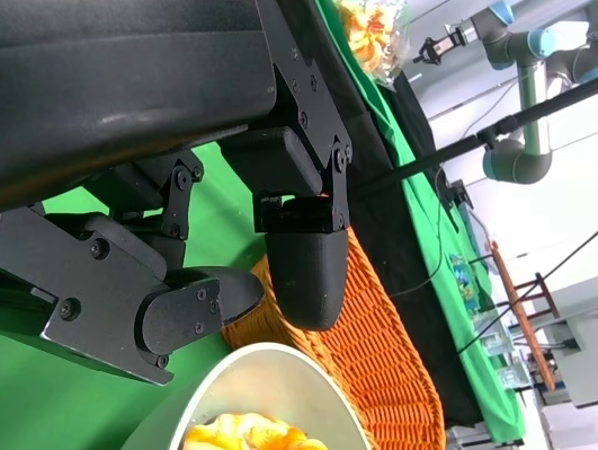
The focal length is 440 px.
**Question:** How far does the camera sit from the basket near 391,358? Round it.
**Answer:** 48 centimetres.

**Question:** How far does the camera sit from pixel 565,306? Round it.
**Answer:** 145 centimetres.

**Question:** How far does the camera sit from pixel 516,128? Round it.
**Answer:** 74 centimetres.

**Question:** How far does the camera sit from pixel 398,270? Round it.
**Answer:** 89 centimetres.

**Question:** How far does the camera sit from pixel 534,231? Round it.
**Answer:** 185 centimetres.

